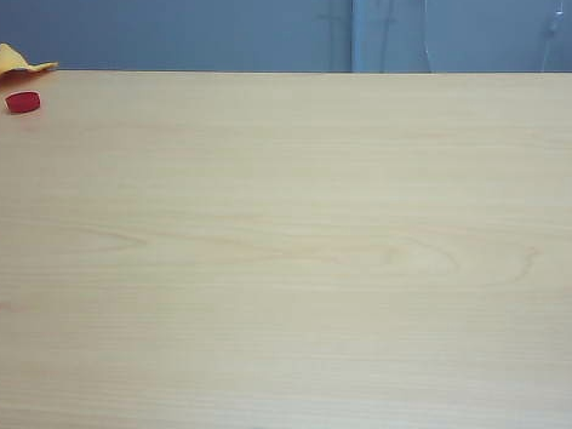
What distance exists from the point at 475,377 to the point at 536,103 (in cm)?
40.0

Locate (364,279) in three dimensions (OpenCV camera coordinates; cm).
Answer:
(4.9, 4.1, 34.2)

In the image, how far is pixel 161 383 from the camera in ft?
0.93

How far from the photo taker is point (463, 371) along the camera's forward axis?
0.27 m

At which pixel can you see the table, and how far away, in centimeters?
(289, 246), 37.8 centimeters

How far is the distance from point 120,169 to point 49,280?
15.5 cm

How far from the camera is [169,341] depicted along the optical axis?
309mm

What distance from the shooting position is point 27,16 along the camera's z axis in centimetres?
190.5

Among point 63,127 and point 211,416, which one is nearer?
point 211,416

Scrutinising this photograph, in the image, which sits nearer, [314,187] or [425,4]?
[314,187]

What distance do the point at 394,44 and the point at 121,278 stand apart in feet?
5.31

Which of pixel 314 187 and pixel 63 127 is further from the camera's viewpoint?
pixel 63 127

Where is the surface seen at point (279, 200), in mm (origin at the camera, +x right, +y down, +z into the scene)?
(-5, -11, 432)

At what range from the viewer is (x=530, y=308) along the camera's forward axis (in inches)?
12.22

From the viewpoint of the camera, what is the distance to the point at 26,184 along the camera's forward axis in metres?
0.48

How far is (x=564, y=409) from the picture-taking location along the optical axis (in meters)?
0.25

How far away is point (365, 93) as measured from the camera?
24.47 inches

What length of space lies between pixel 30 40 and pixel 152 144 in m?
1.67
